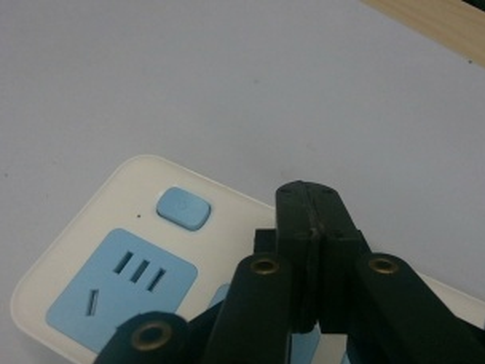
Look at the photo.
[request] Estimate the camera's range to the blue switch button. Round it.
[reply] 5 inches
[request] Need depth of the power strip from the camera. Round it.
[reply] 4 inches
[request] With the gripper opened to 1 inch, will the blue switch button fit between the fingers? (yes/no)
[reply] yes
